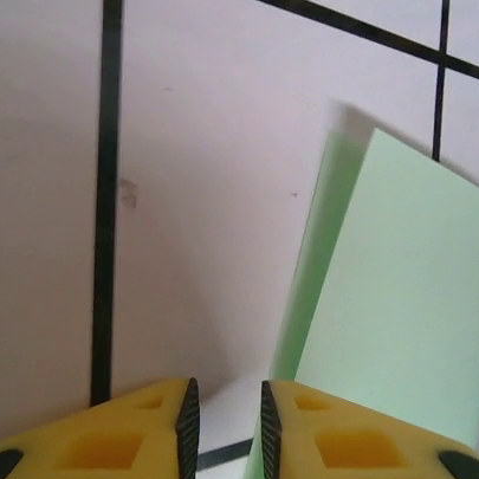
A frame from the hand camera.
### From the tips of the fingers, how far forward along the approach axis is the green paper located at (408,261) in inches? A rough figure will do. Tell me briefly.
Around 2 inches forward.

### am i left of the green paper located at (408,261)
yes

